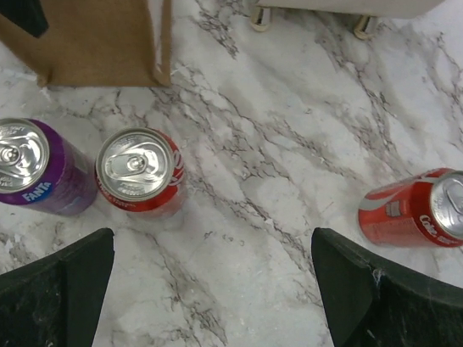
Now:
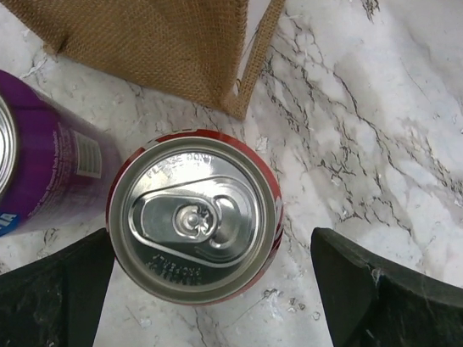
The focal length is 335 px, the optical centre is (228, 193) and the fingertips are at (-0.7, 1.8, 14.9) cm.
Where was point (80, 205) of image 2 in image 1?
[78, 190]
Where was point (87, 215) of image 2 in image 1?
[83, 201]
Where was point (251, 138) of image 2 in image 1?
[177, 141]
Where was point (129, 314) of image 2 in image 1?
[120, 267]
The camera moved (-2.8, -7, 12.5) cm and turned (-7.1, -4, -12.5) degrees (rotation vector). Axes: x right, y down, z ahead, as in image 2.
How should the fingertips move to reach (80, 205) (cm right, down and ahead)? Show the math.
Match in image 1: (78, 190)
Lens distortion: small
Corrected for the turn = (78, 190) rotated by (7.1, 4, 12.5) degrees = (112, 120)
Parallax in y = 120 - 205 = -85 px
Pixels from centre = 120 - 193 = -73 px
Depth = (focal length * move down - pixels from centre * move ahead) / parallax = (335 * (-7) - (-73) * 12.5) / (-85) = (-2345 - (-912.5)) / (-85) = -1432.5 / (-85) = 16.9 cm
Right of the camera = (x - centre x) * depth / focal length = (80 - 228) * 16.9 / 335 = -7.5 cm
Down from the camera = (y - centre y) * depth / focal length = (205 - 193) * 16.9 / 335 = 0.6 cm
From the fingertips = (right, down, depth) - fingertips = (-7.5, 0.6, 16.9) - (-0.7, 1.8, 14.9) = (-6.8, -1.2, 2.0) cm
Would closing now pinch that exact spot? no
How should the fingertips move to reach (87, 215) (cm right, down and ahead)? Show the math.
Match in image 1: (83, 201)
Lens distortion: small
Corrected for the turn = (83, 201) rotated by (7.1, 4, 12.5) degrees = (115, 131)
Parallax in y = 131 - 215 = -84 px
Pixels from centre = 131 - 193 = -62 px
Depth = (focal length * move down - pixels from centre * move ahead) / parallax = (335 * (-7) - (-62) * 12.5) / (-84) = (-2345 - (-775)) / (-84) = -1570 / (-84) = 18.7 cm
Right of the camera = (x - centre x) * depth / focal length = (87 - 228) * 18.7 / 335 = -7.9 cm
Down from the camera = (y - centre y) * depth / focal length = (215 - 193) * 18.7 / 335 = 1.2 cm
From the fingertips = (right, down, depth) - fingertips = (-7.9, 1.2, 18.7) - (-0.7, 1.8, 14.9) = (-7.2, -0.6, 3.8) cm
Would closing now pinch that exact spot? no
